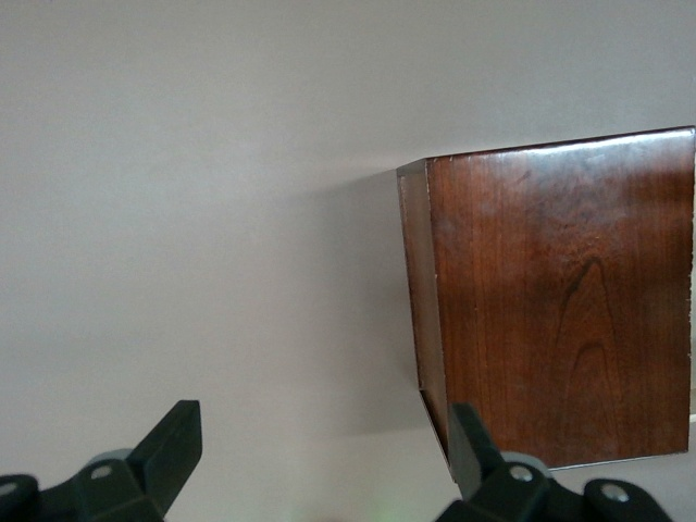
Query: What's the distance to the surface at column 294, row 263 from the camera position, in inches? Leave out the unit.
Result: 24.5
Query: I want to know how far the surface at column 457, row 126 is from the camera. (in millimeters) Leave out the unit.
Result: 590
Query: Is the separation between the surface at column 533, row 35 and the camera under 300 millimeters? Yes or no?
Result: No
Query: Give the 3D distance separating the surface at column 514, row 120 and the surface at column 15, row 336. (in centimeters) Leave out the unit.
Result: 80.2
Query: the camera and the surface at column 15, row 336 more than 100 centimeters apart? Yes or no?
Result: No
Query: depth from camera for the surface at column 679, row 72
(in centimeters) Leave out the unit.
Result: 58.3
